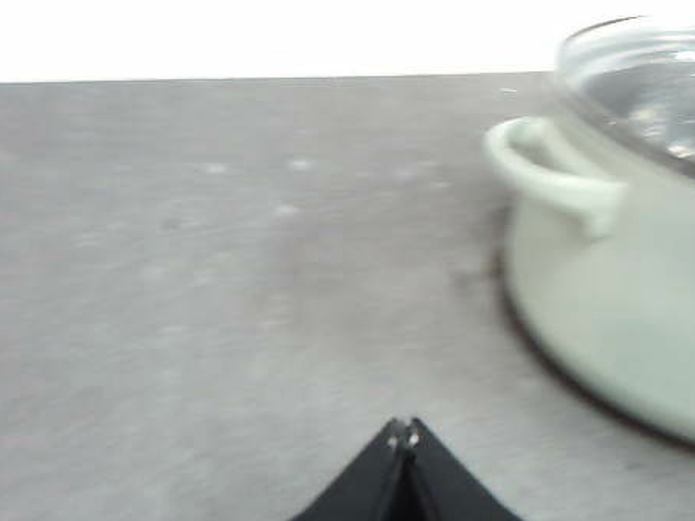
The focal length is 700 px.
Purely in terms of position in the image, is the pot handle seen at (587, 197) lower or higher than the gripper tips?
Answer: higher
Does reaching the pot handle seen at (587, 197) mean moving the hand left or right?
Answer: right
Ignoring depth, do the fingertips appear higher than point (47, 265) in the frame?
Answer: no
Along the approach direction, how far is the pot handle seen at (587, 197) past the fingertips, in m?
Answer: 0.166
